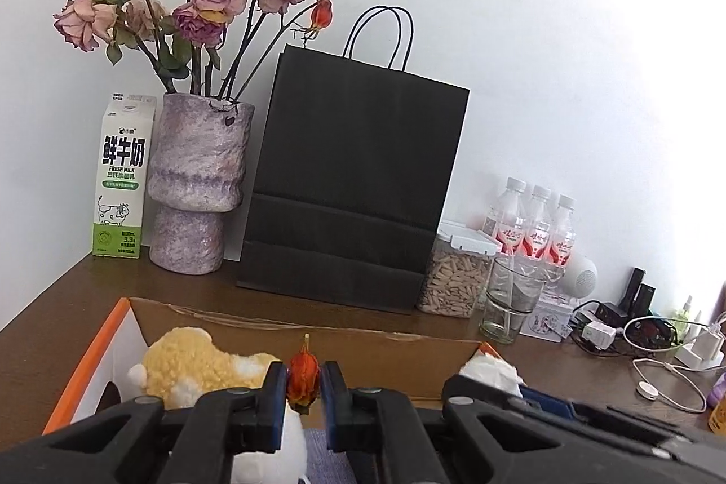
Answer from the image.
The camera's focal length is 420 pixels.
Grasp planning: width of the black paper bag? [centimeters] 24.8
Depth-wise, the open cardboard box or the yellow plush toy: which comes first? yellow plush toy
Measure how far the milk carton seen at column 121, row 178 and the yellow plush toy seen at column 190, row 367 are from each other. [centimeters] 38.7
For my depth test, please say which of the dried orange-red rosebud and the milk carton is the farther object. milk carton
